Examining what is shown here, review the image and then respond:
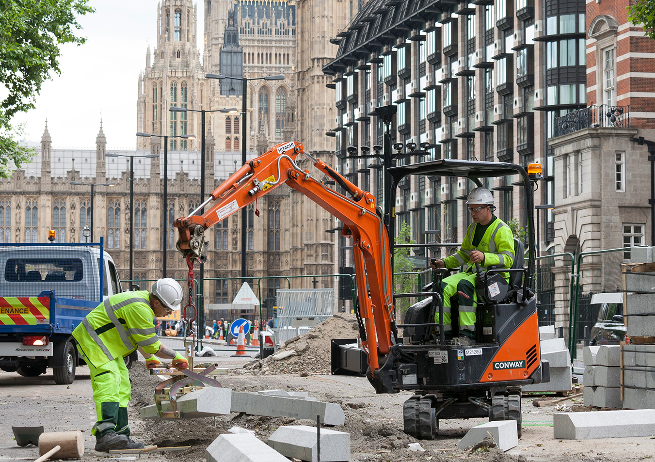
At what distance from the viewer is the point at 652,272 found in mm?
11462

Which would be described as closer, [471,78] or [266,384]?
[266,384]

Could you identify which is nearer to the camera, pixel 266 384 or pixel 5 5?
pixel 266 384

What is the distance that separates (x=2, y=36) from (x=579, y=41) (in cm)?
2645

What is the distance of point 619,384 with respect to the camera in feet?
37.8

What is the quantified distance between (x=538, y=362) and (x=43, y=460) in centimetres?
459

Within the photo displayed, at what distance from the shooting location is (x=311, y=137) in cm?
7931

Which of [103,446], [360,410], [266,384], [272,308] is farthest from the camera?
[272,308]

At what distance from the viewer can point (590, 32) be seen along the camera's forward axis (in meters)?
35.8

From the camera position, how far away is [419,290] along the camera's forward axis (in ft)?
62.3

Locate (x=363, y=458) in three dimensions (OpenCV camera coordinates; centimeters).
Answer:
(30, 187, 798)

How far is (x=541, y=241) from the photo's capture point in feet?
140

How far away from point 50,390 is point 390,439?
8702mm

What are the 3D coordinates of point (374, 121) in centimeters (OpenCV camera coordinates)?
(315, -730, 6494)

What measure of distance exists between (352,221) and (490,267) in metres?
1.43

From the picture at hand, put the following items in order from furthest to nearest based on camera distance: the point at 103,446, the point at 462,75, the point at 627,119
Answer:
the point at 462,75, the point at 627,119, the point at 103,446

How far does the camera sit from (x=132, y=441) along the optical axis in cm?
843

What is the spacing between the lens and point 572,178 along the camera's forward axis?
1435 inches

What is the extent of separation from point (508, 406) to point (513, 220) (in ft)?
105

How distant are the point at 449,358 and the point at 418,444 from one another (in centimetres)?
97

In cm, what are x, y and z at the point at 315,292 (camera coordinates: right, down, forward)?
(-31, 156, 2480)

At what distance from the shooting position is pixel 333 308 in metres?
25.8

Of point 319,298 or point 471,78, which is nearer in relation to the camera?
point 319,298
